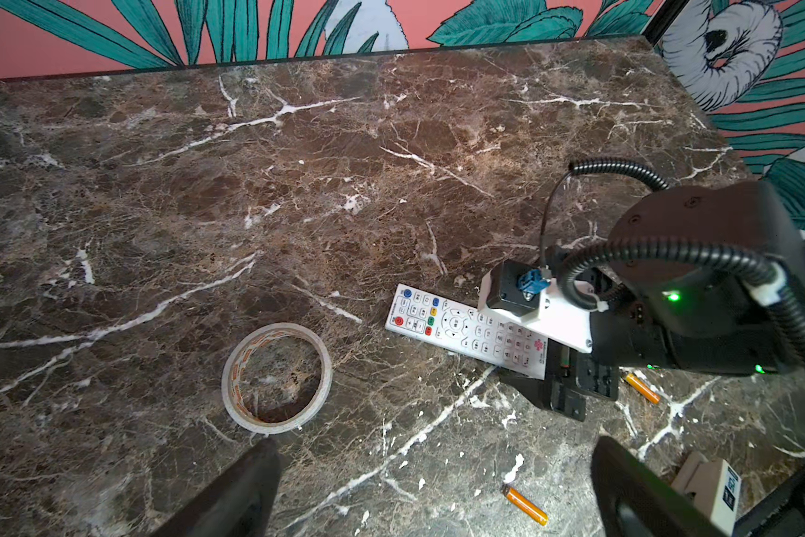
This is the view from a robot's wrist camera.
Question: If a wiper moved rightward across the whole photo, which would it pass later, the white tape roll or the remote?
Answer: the remote

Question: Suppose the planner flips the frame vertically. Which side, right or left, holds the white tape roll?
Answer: left

